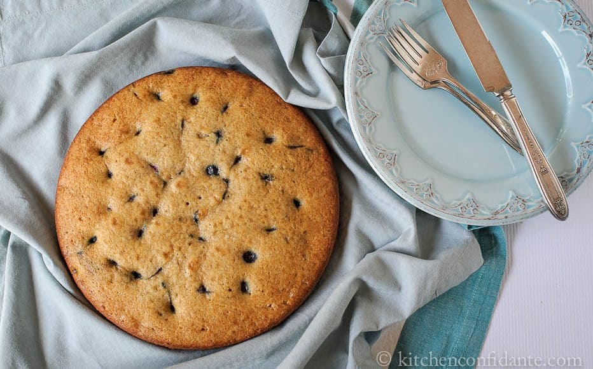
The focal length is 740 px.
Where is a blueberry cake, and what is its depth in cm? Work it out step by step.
Location: (196, 208)
Edge pixels: (72, 277), (320, 139)
Size in the image = √((320 - 72)² + (277 - 139)²) = 284 px
Physical size ≈ 23.2 cm
Depth = focal length × physical size / size in the image = 740 × 23.2 / 284 = 60.5 cm
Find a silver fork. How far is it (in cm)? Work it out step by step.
Location: (439, 76)
Edge pixels: (387, 33), (522, 151)
Size in the image = √((522 - 387)² + (151 - 33)²) = 179 px
Physical size ≈ 14.6 cm
Depth = focal length × physical size / size in the image = 740 × 14.6 / 179 = 60.4 cm
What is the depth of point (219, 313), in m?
0.59
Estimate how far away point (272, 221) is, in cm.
60.8
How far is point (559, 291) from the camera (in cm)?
66.9
